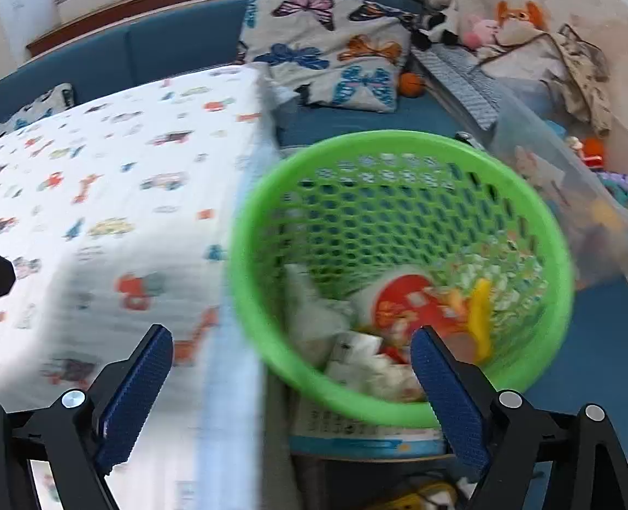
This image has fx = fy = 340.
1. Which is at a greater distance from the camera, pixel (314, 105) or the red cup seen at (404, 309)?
Of pixel (314, 105) and the red cup seen at (404, 309), the one sitting further away is pixel (314, 105).
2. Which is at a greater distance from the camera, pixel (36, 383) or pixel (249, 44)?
Of pixel (36, 383) and pixel (249, 44), the one sitting further away is pixel (249, 44).
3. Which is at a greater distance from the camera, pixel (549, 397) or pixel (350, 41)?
Of pixel (549, 397) and pixel (350, 41), the one sitting further away is pixel (350, 41).
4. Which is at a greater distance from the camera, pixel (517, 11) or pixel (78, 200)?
Of pixel (517, 11) and pixel (78, 200), the one sitting further away is pixel (517, 11).
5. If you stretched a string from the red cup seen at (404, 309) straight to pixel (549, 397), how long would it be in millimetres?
The 3D distance between the red cup seen at (404, 309) and pixel (549, 397) comes to 372 mm.
